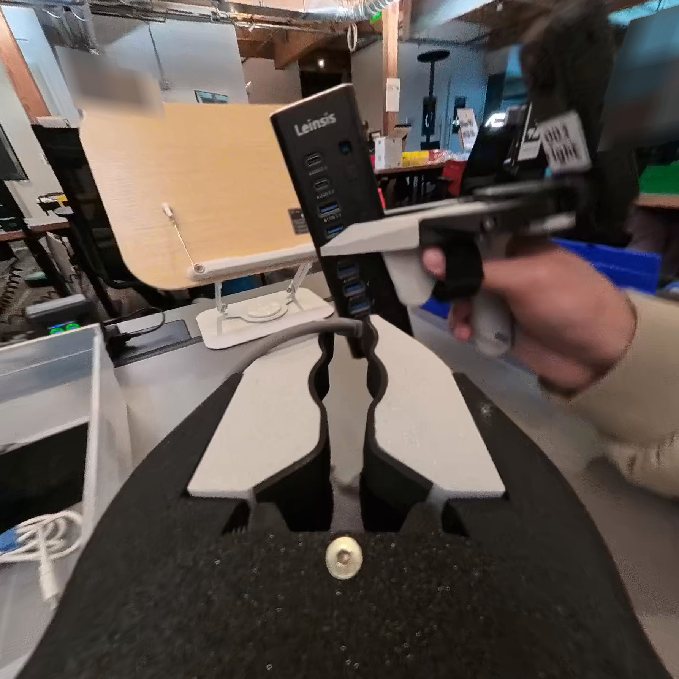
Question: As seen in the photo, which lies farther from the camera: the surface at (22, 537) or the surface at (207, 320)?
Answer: The surface at (207, 320)

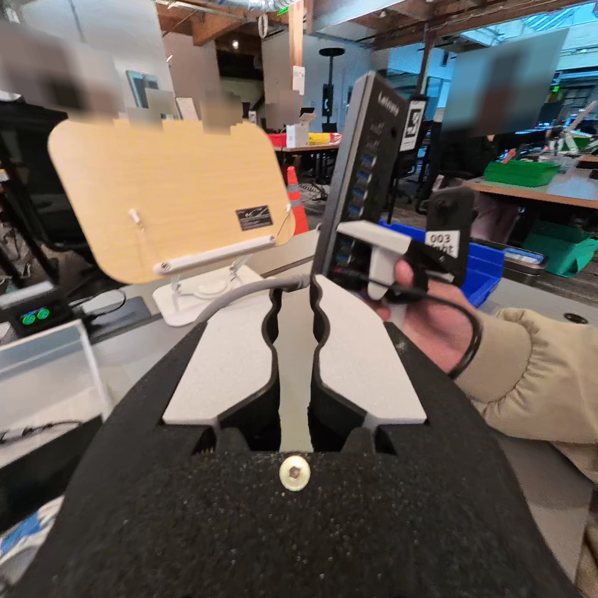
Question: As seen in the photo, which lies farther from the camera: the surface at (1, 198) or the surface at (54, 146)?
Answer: The surface at (1, 198)

